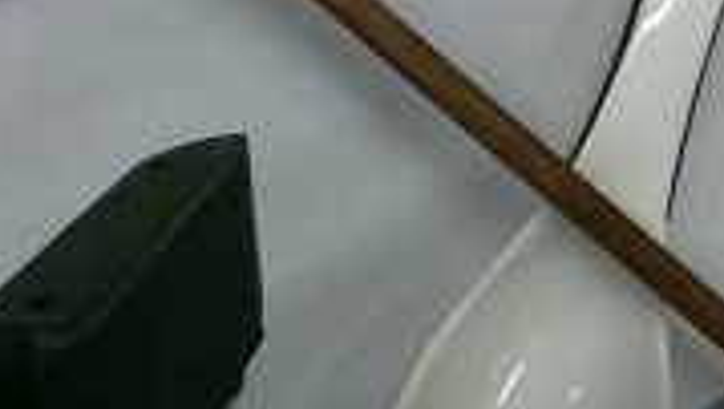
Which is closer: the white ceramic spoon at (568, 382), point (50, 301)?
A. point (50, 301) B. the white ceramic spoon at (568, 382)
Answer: A
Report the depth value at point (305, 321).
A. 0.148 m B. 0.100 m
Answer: A
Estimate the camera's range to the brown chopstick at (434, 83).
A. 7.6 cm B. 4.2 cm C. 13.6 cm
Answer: C
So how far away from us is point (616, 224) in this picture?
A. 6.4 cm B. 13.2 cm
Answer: B
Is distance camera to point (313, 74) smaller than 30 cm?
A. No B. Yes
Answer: B
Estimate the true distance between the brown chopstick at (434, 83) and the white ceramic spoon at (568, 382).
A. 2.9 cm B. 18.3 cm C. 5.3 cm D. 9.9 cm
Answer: C
